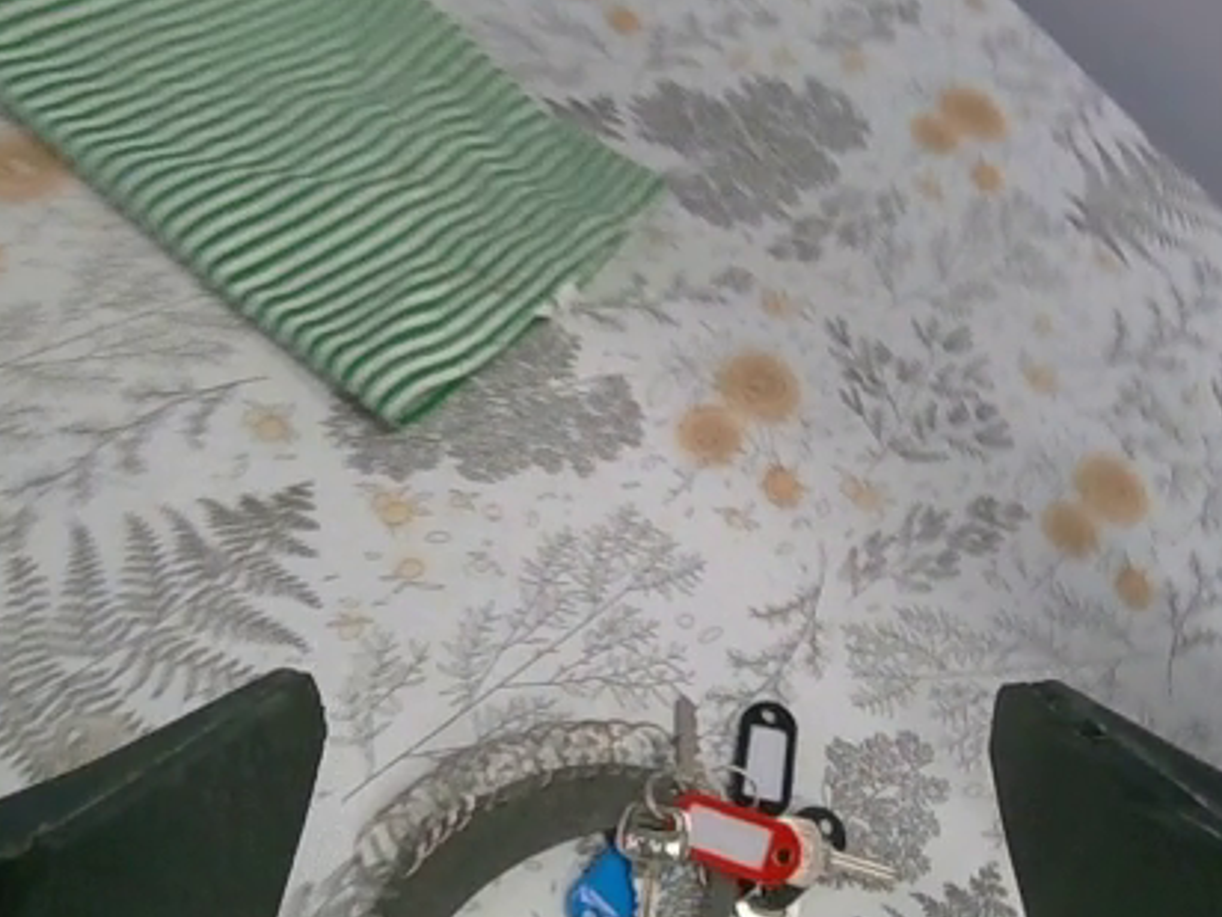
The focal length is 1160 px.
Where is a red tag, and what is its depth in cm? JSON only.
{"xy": [737, 841], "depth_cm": 39.9}
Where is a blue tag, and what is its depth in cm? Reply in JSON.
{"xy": [603, 894], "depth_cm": 38.9}
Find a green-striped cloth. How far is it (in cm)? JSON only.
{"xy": [306, 132], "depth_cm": 51.3}
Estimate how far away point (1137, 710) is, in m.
0.497
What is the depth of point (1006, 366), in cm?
58.2
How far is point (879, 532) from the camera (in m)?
0.505
